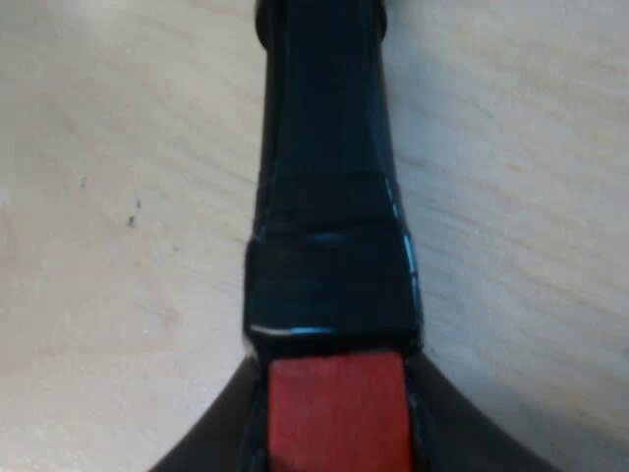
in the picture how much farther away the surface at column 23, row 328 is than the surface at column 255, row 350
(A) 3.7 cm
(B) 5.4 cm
(B)
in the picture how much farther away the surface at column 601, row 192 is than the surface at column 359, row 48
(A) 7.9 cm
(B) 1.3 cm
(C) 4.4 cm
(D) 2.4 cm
(C)
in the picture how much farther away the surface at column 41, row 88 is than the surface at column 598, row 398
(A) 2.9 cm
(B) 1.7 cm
(A)
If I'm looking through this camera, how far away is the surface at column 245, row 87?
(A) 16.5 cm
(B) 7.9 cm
(A)
